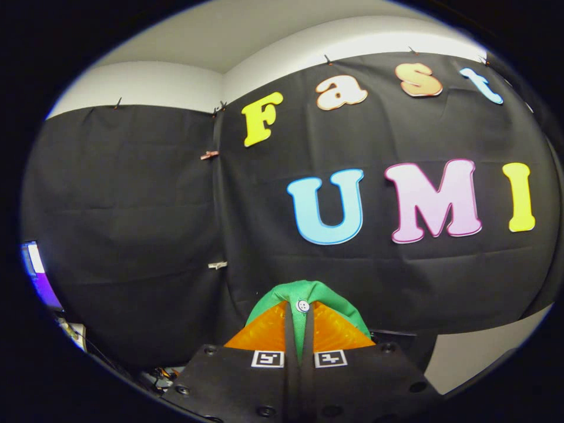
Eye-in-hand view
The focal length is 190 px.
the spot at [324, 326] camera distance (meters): 0.092
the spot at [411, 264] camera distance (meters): 0.551
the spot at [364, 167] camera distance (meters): 0.660
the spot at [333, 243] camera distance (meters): 0.721
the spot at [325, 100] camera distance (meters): 0.740
